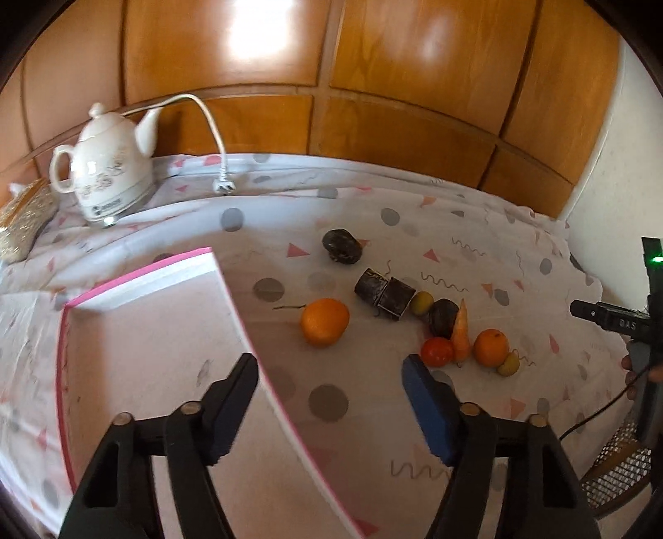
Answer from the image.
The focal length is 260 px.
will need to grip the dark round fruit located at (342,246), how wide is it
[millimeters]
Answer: About 45mm.
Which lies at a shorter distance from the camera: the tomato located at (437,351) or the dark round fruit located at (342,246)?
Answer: The tomato.
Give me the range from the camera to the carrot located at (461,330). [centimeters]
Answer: About 20.5cm.
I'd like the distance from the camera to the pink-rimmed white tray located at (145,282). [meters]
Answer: About 0.199m.
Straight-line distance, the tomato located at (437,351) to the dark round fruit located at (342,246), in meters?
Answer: About 0.141m.
